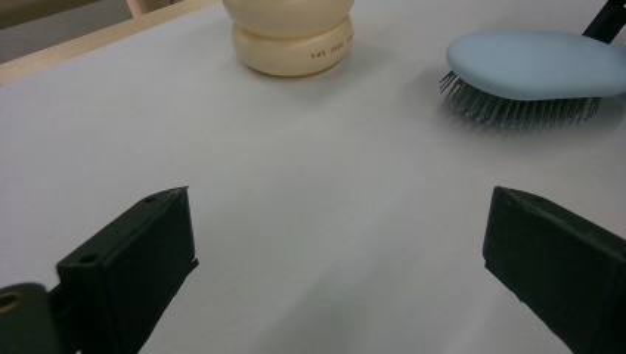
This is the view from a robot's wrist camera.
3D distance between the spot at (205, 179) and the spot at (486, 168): 6.8 inches
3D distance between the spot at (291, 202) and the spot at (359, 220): 1.6 inches
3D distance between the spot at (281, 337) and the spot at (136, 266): 3.6 inches
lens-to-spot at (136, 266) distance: 2.6 inches
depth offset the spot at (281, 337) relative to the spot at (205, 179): -2.4 inches
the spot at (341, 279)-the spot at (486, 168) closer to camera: The spot at (341, 279)
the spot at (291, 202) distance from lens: 7.3 inches
